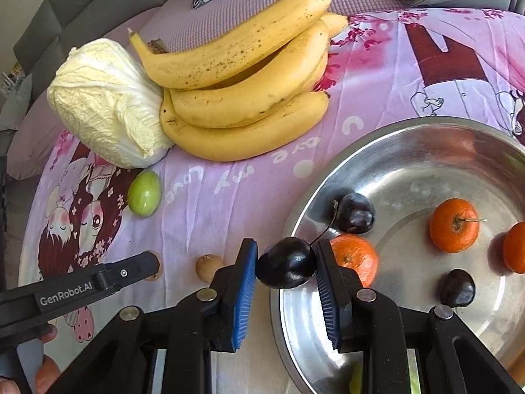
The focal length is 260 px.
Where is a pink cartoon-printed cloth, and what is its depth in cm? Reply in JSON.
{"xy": [480, 50], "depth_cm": 20.9}
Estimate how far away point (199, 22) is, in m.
0.424
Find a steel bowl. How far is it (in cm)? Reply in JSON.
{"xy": [412, 164], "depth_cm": 18.7}
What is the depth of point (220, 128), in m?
0.228
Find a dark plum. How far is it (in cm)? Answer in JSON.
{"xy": [286, 264], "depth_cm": 10.8}
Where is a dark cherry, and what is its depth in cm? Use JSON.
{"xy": [356, 212], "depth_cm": 17.1}
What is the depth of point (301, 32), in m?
0.195
